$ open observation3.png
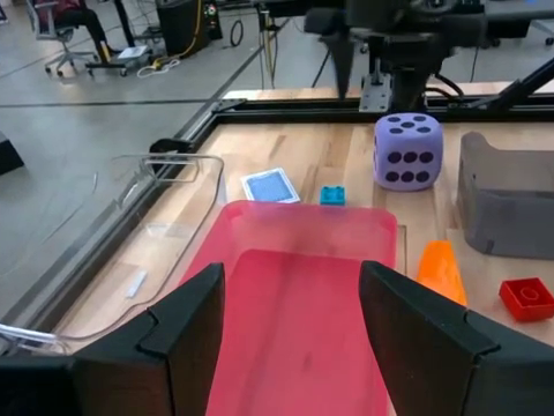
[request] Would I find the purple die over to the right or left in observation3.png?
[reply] right
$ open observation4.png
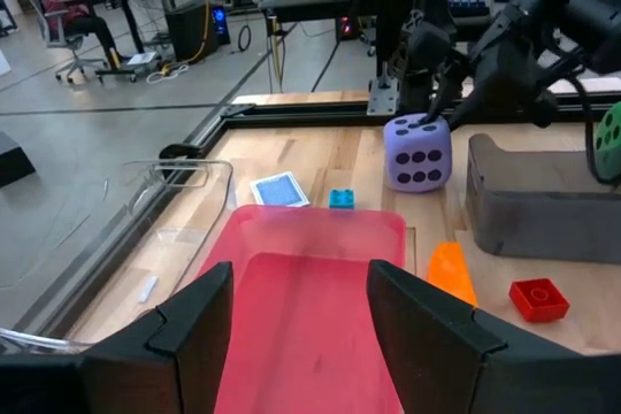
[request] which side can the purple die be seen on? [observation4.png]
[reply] right
